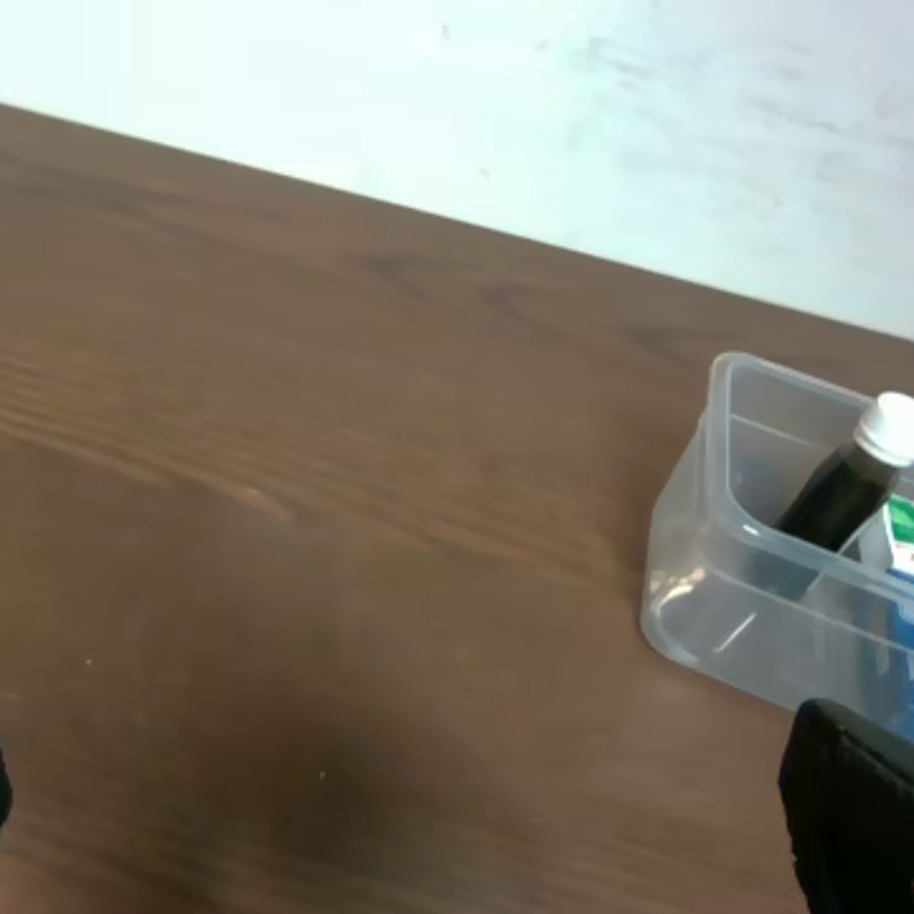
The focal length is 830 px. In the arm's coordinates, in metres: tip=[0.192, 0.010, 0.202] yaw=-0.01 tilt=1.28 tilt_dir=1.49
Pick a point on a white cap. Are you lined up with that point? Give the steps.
White cap: at (902, 427)
Where the gripper would land, going straight down: below the picture
Gap right in the picture ≈ 0.260 m
Gap up in the picture ≈ 0.227 m
Picture right, in the arm's axes = (cos(yaw), sin(yaw)) = (cos(-0.01), sin(-0.01)) = (1.000, -0.010)
Picture up, in the arm's axes = (-sin(yaw), cos(yaw)) = (0.010, 1.000)
Move = gap right · picture right + gap up · picture up = 0.260 · (1.000, -0.010) + 0.227 · (0.010, 1.000) = (0.262, 0.224) m
Target = tip + move = (0.192, 0.010) + (0.262, 0.224) = (0.454, 0.234) m
Distance to move = √(0.262² + 0.224²) = 0.345 m
Lined up (within 0.02 m)? 0.345 ≥ 0.02, so no
